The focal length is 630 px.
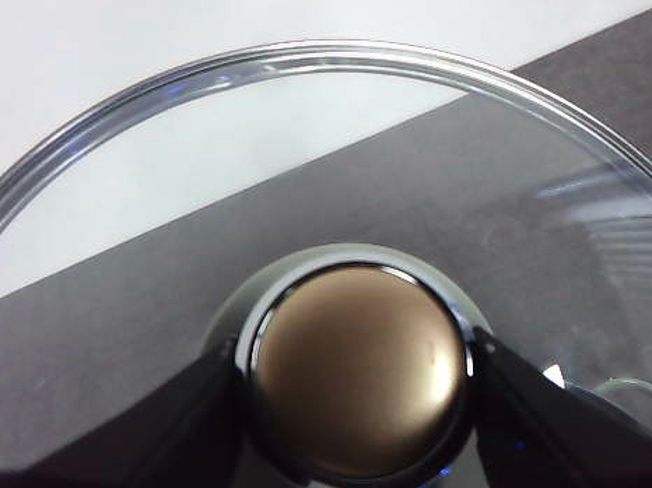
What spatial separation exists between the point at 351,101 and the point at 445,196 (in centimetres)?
17.6

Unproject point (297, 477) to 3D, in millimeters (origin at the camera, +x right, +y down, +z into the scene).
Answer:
(-5, 38, 105)

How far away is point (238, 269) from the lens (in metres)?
0.749

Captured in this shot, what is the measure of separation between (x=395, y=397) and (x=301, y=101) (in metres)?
0.722

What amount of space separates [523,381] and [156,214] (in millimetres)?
740

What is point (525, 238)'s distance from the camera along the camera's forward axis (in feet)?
2.215

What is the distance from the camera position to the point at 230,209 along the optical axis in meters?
0.805

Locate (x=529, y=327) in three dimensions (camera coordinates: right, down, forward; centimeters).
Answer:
(20.0, 8.2, 61.8)

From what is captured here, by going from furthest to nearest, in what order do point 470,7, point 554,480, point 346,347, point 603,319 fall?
point 470,7 > point 603,319 > point 346,347 > point 554,480

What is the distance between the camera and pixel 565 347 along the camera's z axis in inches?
23.53

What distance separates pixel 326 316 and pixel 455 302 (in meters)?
0.024

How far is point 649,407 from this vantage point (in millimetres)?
524

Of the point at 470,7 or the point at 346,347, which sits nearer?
the point at 346,347

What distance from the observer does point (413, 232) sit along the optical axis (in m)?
0.712

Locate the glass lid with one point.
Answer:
(321,165)

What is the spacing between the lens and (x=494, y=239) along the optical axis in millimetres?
683

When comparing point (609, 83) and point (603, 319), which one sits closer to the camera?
point (603, 319)

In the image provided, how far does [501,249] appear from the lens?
674 millimetres
